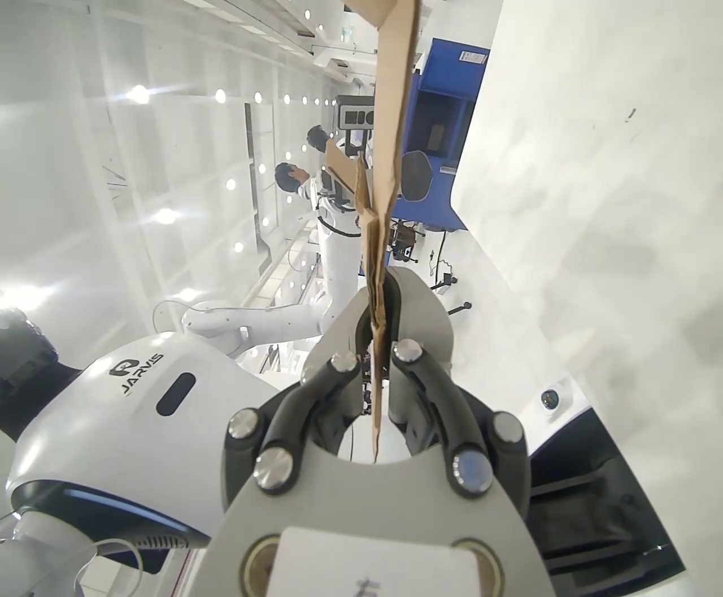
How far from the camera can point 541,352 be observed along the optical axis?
3.853 feet

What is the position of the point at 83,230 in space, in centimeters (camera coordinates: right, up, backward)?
(-312.0, 54.1, -264.1)

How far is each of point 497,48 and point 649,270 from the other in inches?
23.03

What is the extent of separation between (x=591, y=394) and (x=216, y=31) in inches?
234.47

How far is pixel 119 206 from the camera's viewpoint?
9.806 ft

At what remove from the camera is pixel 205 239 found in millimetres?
4387

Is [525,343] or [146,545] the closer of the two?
[146,545]

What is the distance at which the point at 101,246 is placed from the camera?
112.29 inches

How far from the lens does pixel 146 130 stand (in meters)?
3.15

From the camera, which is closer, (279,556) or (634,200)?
(279,556)

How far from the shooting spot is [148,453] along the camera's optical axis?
29.1 cm

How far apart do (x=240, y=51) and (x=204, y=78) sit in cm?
112.7

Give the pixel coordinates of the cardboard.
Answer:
(390, 147)

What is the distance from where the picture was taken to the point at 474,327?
1881 mm

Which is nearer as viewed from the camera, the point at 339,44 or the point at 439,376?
the point at 439,376

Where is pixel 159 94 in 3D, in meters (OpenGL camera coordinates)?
(-2.744, 2.408, -3.227)

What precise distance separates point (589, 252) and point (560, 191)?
91mm

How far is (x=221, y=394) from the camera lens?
0.40 metres
